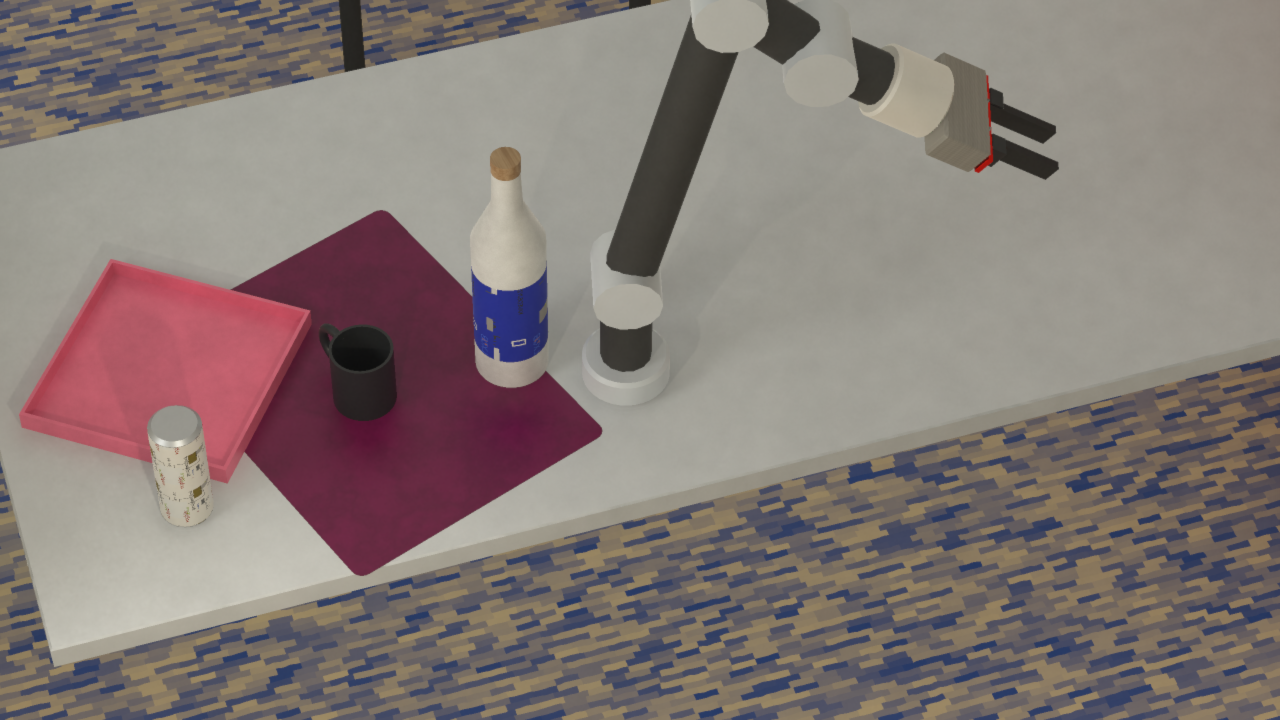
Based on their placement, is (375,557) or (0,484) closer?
(375,557)

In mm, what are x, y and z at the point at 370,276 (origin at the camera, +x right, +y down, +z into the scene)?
(-286, -89, 3568)

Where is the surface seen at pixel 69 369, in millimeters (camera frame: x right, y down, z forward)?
(-589, 10, 3477)

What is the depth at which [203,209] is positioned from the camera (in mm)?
3630

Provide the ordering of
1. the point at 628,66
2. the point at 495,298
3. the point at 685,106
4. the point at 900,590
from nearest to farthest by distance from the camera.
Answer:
the point at 685,106
the point at 495,298
the point at 628,66
the point at 900,590

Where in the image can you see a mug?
[360, 370]

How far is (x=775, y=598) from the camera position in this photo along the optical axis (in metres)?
4.081

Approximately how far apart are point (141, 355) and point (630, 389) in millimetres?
512

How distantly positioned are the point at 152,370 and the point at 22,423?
14.6cm

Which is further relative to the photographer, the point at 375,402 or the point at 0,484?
the point at 0,484

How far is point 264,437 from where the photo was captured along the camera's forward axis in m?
3.424

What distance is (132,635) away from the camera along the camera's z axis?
327.3 cm

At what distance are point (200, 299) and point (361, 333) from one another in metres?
0.213

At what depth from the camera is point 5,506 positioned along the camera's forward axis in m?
4.164

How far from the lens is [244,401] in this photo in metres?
3.451

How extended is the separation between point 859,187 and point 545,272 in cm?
44.7

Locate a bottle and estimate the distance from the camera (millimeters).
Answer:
(509, 281), 3345 millimeters

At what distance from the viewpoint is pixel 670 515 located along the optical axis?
4.163 metres

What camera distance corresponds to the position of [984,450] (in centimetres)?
423.4
